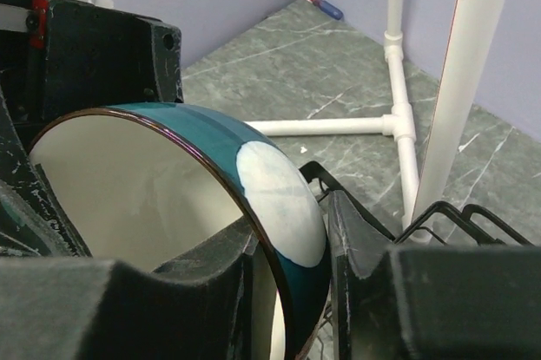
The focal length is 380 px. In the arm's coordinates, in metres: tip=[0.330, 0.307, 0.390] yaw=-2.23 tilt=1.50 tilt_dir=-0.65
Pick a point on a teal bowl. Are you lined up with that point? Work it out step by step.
Teal bowl: pixel (162, 169)
Going straight down, the gripper lands at: (353, 347)
Gap right in the picture ~ -0.057 m
Gap up in the picture ~ 0.010 m
Picture right, in the arm's axes = (cos(yaw), sin(yaw)) = (cos(-2.23), sin(-2.23)) = (-0.612, -0.790)
Picture up, in the arm's axes = (-sin(yaw), cos(yaw)) = (0.790, -0.612)
Move = gap right * picture right + gap up * picture up = -0.057 * (-0.612, -0.790) + 0.010 * (0.790, -0.612) = (0.043, 0.039) m
Target = tip + move = (0.330, 0.307) + (0.043, 0.039) = (0.373, 0.346) m
Distance to move = sqrt(0.043**2 + 0.039**2) = 0.058 m
Lined up (within 0.02 m)? 0.058 >= 0.02, so no
